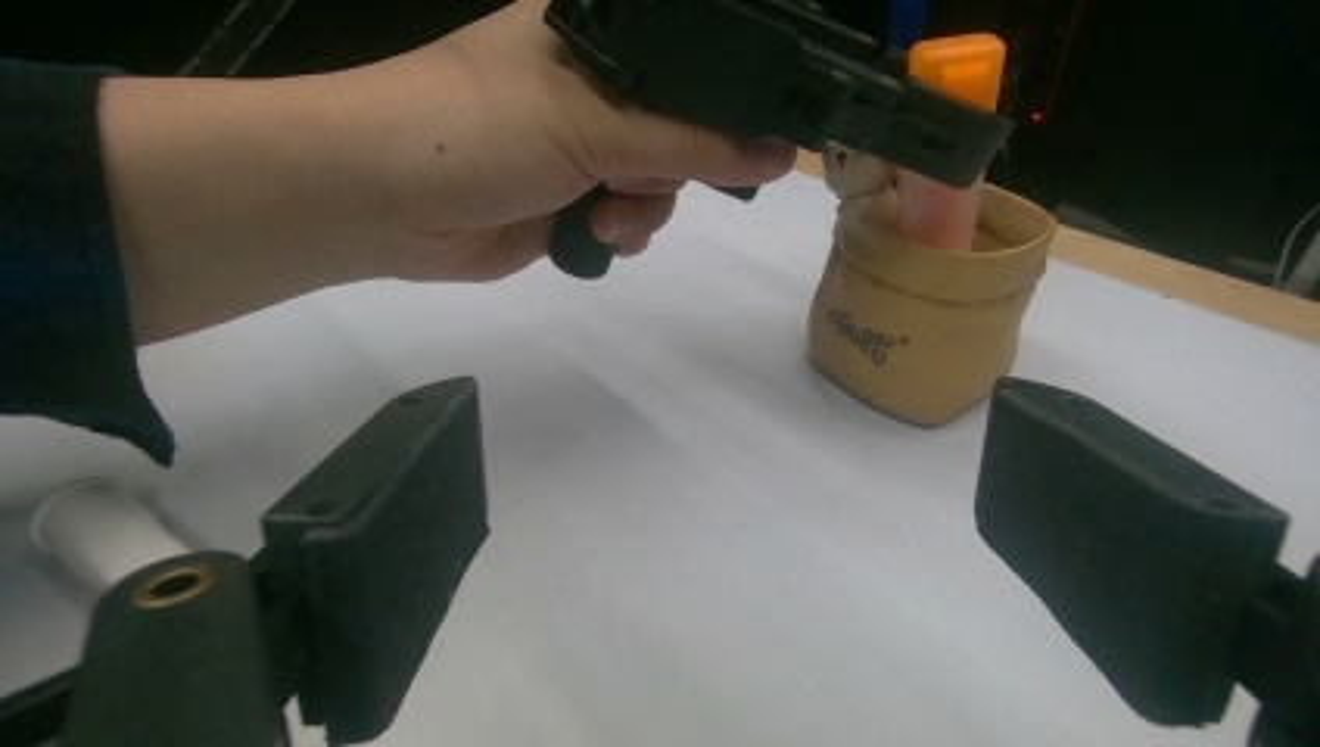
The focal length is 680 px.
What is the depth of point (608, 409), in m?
0.282
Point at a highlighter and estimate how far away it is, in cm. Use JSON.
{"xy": [954, 63], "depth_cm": 20.8}
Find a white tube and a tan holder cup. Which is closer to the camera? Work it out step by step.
White tube: pixel (94, 527), depth ≈ 20.4 cm
Tan holder cup: pixel (919, 306), depth ≈ 24.1 cm
Compare the depths: 20.4 < 24.1
Closer: white tube
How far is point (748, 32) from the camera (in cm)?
16.4
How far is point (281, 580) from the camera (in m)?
0.063
